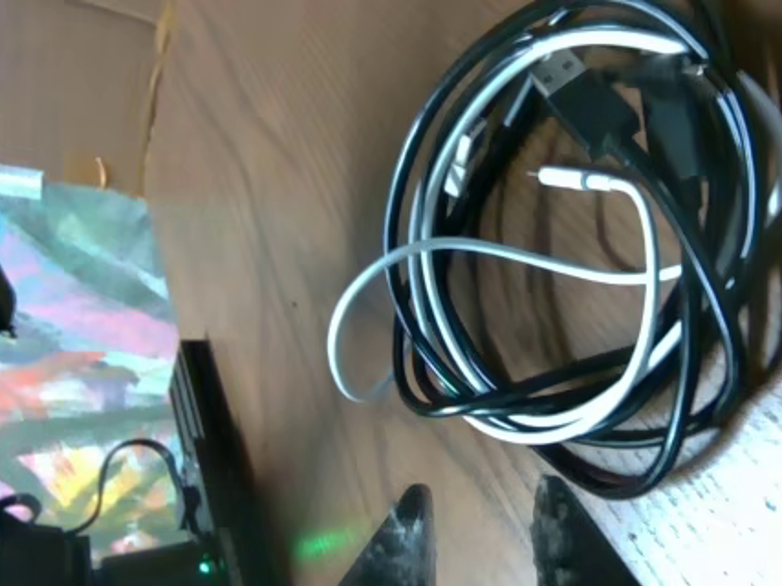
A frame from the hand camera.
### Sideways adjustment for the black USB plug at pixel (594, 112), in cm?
2.9 centimeters to the right to line up with the black USB plug at pixel (594, 112).

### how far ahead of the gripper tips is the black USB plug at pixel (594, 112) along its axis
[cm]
Still 7.7 centimeters.

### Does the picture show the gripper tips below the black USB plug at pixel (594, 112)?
Yes.

